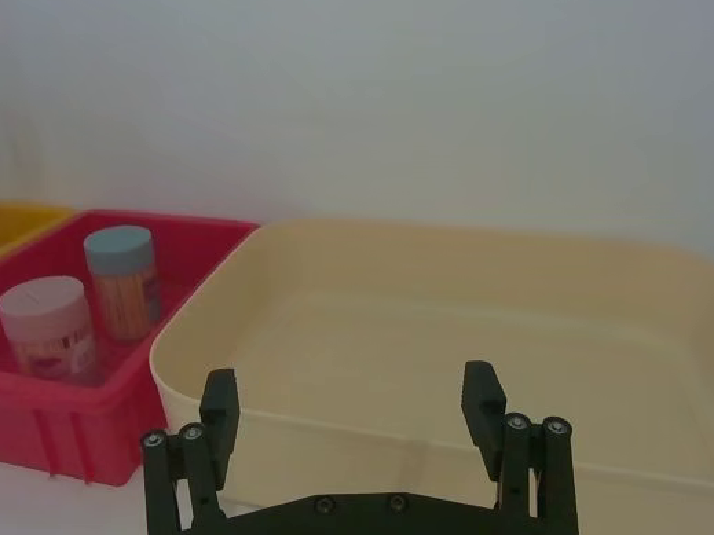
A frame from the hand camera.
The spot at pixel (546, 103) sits 15.8 inches from the camera.
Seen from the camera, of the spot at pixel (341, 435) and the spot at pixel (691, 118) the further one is the spot at pixel (691, 118).
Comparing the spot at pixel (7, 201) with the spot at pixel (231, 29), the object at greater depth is the spot at pixel (7, 201).
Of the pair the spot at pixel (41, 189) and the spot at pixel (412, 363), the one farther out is the spot at pixel (41, 189).
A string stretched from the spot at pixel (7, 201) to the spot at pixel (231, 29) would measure 11.8 inches.
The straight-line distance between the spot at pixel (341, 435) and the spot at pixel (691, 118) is 13.1 inches.
